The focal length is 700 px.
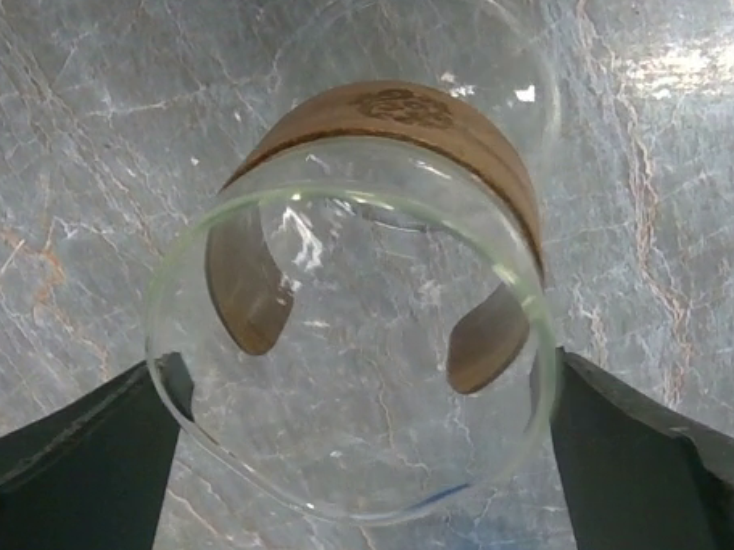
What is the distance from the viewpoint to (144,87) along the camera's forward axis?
9.65 inches

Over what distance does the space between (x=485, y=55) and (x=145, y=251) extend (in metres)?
0.15

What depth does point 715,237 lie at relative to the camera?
0.771 ft

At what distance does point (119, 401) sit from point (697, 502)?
8.5 centimetres

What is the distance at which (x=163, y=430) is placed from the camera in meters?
0.13

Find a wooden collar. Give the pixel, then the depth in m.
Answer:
(388, 118), 0.128 m

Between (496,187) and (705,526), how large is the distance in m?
0.07

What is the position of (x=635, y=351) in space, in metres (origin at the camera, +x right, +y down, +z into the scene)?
(0.103, 0.029, 0.265)

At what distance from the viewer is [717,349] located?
25.8 cm

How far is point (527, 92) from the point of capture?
221 mm

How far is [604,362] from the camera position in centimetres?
27.1

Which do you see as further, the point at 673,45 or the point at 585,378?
the point at 673,45

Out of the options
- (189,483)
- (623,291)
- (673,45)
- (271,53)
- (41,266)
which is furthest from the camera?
(189,483)

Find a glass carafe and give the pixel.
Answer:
[356,375]

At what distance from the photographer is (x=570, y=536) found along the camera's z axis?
32.7 cm

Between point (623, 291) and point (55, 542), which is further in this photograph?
point (623, 291)

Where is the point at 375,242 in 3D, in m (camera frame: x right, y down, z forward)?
(0.003, -0.012, 0.261)

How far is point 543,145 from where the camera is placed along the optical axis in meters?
0.23

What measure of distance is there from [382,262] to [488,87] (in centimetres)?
7.7
